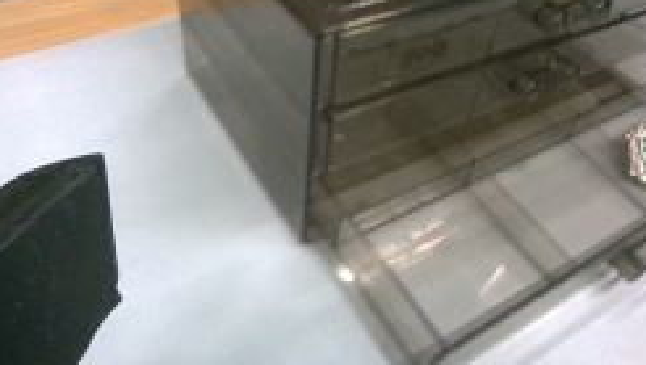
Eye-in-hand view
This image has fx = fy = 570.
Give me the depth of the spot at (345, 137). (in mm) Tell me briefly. The range from the camera to the spot at (345, 137) is 207mm.
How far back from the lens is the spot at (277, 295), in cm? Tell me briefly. The spot at (277, 295) has a depth from the camera of 22.7cm.
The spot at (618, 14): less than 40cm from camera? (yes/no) yes
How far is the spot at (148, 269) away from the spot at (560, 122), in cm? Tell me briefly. As the crow flies, the spot at (148, 269) to the spot at (560, 122) is 20.9cm.
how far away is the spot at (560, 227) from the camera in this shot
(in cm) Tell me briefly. The spot at (560, 227) has a depth from the camera of 25.8cm.
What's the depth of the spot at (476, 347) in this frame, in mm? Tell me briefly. The spot at (476, 347) has a depth from the camera of 216mm.
